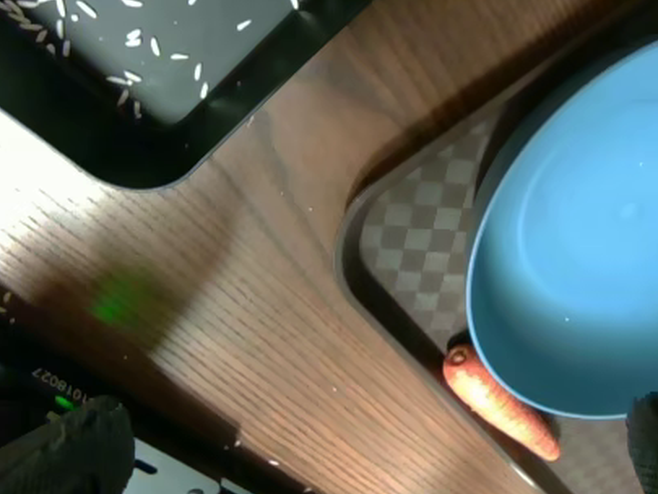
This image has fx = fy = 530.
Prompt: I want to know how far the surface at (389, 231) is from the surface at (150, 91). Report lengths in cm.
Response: 12.0 cm.

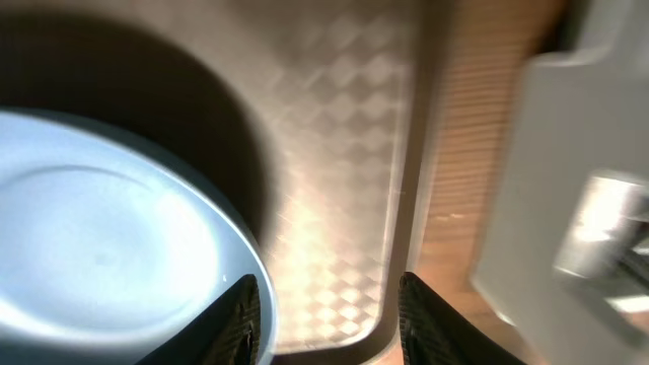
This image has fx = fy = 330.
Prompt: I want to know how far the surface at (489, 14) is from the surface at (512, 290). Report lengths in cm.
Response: 15.4 cm.

